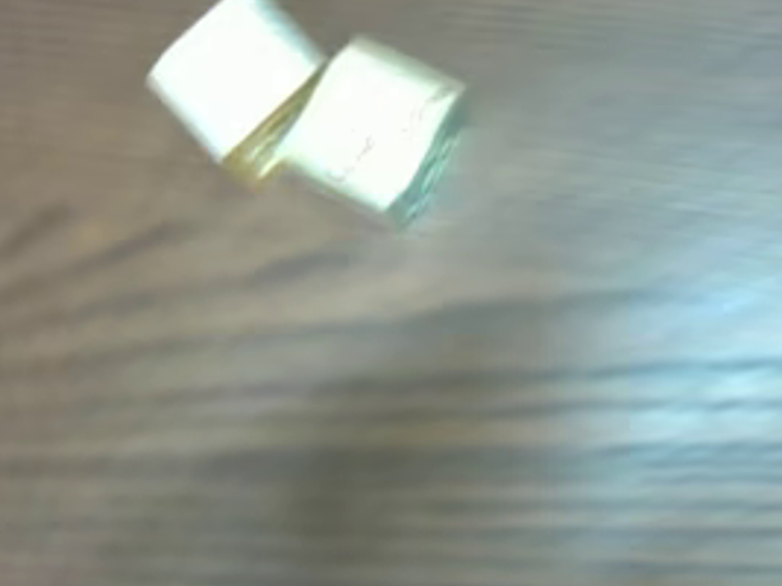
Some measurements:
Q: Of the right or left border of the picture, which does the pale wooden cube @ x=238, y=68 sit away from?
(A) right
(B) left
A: A
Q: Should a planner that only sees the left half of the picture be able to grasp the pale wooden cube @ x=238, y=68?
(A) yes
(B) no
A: A
